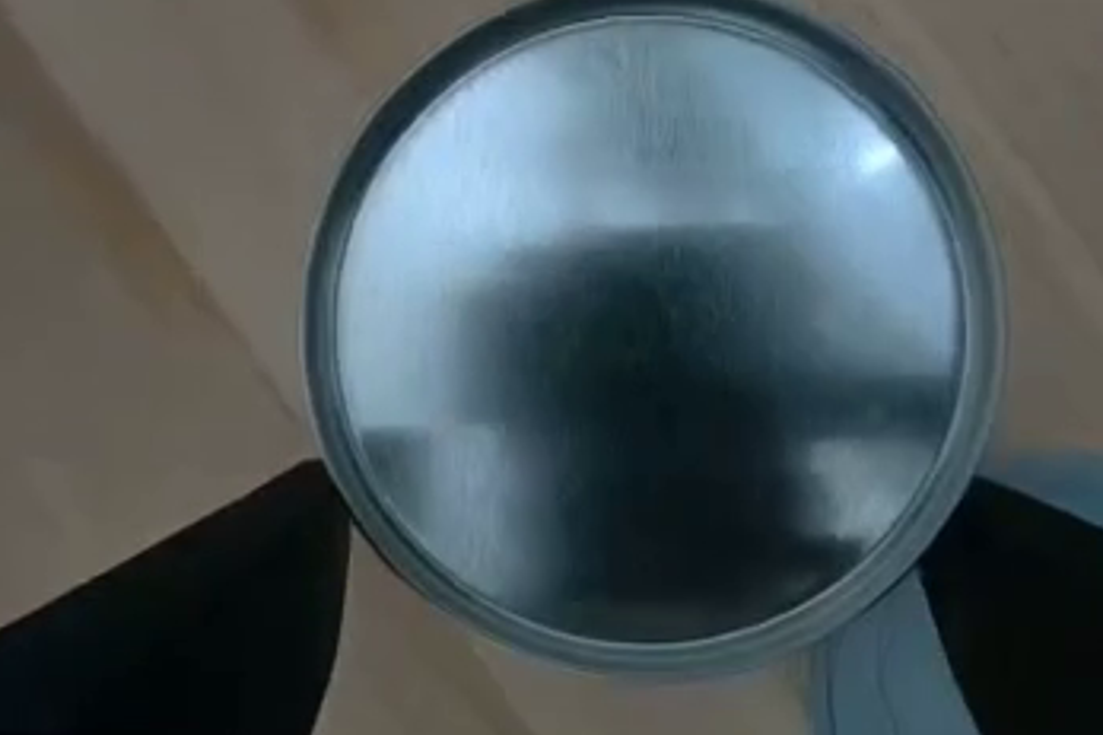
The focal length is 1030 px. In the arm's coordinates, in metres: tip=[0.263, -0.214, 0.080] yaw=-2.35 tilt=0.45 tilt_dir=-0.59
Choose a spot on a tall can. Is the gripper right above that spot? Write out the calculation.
Tall can: pixel (650, 326)
Going straight down, the gripper lands at: (658, 524)
Error right in the image ≈ -0.001 m
Error up in the image ≈ 0.019 m
Image right, in the arm's axes = (cos(yaw), sin(yaw)) = (cos(-2.35), sin(-2.35)) = (-0.703, -0.711)
Image up, in the arm's axes = (-sin(yaw), cos(yaw)) = (0.711, -0.703)
Move = error right · image right + error up · image up = -0.001 · (-0.703, -0.711) + 0.019 · (0.711, -0.703) = (0.014, -0.013) m
Target = tip + move = (0.263, -0.214) + (0.014, -0.013) = (0.277, -0.227) m
Distance to move = √(0.014² + (-0.013)²) = 0.019 m
Lined up (within 0.02 m)? 0.019 < 0.02, so yes
